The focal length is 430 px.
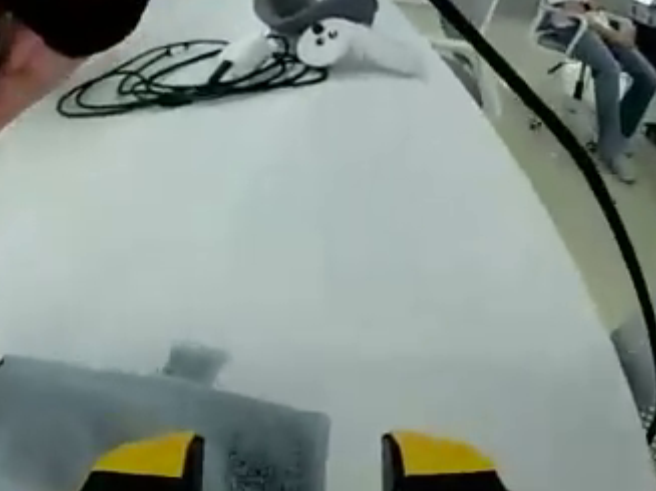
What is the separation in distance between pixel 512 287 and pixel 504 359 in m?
0.05

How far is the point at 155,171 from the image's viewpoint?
11.38 inches

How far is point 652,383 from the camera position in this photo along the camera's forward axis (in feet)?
0.50

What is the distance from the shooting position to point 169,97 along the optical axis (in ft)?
1.25

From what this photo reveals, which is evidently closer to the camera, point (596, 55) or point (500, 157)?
point (500, 157)

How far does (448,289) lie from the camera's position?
20.2 centimetres

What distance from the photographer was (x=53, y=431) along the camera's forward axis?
5.42 inches

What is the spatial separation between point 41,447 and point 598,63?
7.850 ft

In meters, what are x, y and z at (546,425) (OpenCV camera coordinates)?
(0.089, 0.073, 0.145)

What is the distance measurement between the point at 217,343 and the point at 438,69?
41.2 centimetres

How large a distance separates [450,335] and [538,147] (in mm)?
2276

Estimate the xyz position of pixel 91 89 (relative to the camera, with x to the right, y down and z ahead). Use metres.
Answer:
(-0.296, -0.197, 0.449)

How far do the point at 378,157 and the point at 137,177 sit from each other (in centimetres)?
17.4

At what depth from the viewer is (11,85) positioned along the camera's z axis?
0.345 feet

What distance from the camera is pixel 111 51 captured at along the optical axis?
1.958 feet

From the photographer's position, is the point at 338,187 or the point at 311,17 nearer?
the point at 338,187

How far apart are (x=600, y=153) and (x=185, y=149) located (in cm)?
233.8

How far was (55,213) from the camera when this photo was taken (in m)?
0.25

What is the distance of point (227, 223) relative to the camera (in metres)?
0.24

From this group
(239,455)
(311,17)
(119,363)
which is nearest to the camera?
(239,455)

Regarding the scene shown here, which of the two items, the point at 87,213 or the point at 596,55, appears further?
the point at 596,55

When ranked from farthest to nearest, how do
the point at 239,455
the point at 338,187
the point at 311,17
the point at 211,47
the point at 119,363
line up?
the point at 211,47 > the point at 311,17 > the point at 338,187 > the point at 119,363 > the point at 239,455

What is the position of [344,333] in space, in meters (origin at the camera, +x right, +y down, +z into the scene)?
(0.007, 0.038, 0.183)
